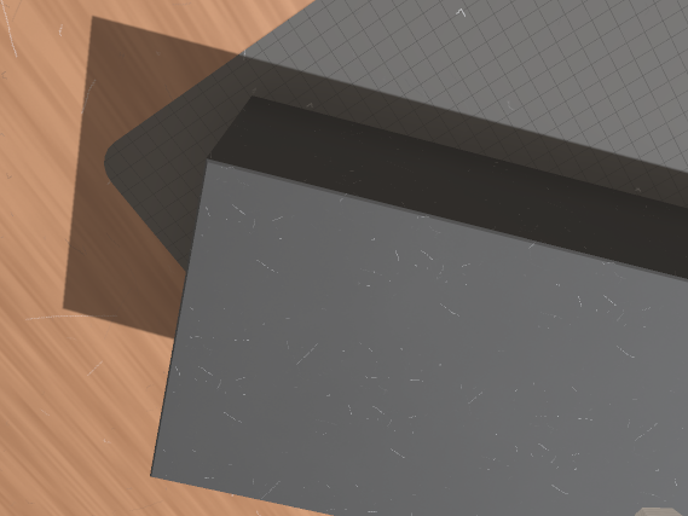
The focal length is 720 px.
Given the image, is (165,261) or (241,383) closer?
(241,383)

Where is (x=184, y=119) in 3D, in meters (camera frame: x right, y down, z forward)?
(-0.070, -0.061, 0.318)

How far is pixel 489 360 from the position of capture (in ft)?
0.83

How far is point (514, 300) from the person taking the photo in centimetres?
24.2

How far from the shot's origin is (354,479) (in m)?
0.28

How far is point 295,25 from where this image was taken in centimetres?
29.9

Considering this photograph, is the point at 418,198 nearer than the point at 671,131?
Yes

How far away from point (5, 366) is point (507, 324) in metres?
0.27

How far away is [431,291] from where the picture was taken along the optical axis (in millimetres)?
242

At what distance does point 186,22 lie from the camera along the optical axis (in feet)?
0.99

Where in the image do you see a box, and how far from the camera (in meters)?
(451,341), 0.250 meters

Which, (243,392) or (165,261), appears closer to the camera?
(243,392)

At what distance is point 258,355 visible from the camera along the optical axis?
25.5 cm

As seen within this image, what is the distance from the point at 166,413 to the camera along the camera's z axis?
0.877ft

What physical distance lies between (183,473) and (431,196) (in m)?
0.14

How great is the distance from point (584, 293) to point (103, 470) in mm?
287

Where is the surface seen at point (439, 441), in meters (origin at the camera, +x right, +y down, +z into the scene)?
(0.035, 0.068, 0.268)

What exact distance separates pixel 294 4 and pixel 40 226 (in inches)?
6.22
